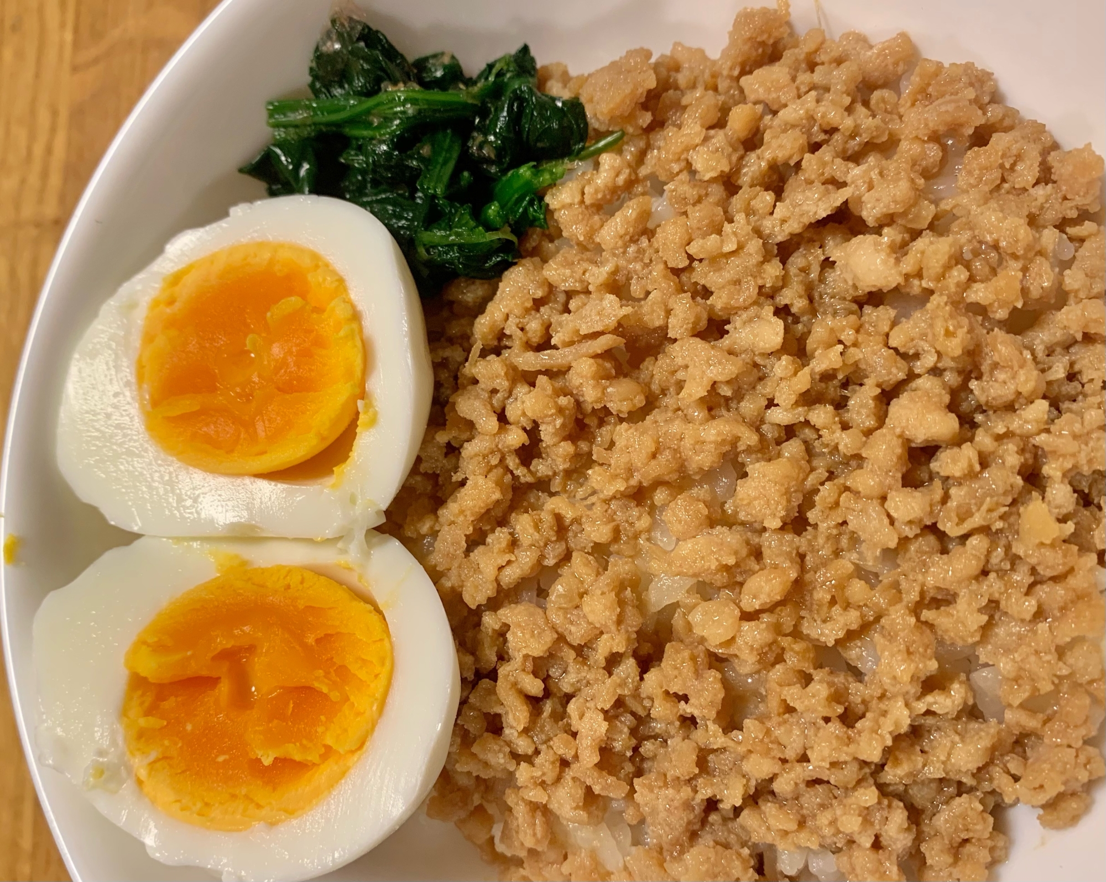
<question>What's the camera depth reading for the orange egg yolk at <254, 695> in cm? A rough figure will do.</question>
<answer>Approximately 13 cm</answer>
<question>Checking: how far is the cooked spinach from my camera right now in cm? A rough figure will do.</question>
<answer>Approximately 14 cm</answer>
<question>What's the range from the camera to pixel <144, 682> in cm? A rough figure will do.</question>
<answer>Approximately 13 cm</answer>
